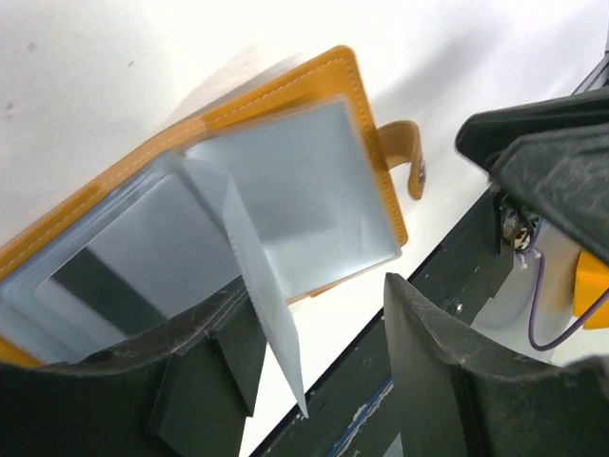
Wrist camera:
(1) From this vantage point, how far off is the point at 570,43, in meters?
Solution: 0.425 m or so.
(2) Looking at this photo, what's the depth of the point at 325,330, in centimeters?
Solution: 24.4 cm or so.
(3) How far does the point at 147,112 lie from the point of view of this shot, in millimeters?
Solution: The depth is 143 mm.
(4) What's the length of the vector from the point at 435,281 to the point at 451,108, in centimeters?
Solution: approx 13.6 cm
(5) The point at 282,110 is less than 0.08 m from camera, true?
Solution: No
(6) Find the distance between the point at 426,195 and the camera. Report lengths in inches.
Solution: It's 11.4 in away.
